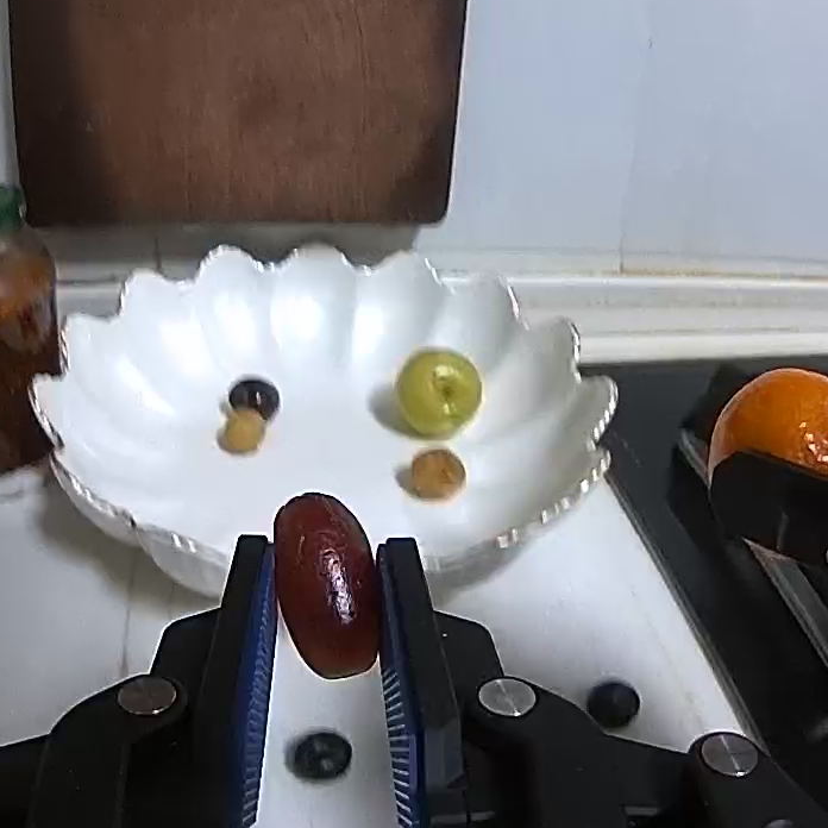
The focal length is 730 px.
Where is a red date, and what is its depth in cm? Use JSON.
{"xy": [325, 602], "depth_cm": 11.2}
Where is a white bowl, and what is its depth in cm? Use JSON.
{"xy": [144, 397], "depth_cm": 40.5}
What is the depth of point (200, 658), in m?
0.087
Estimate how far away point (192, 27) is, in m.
0.379
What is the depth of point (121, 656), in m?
0.285
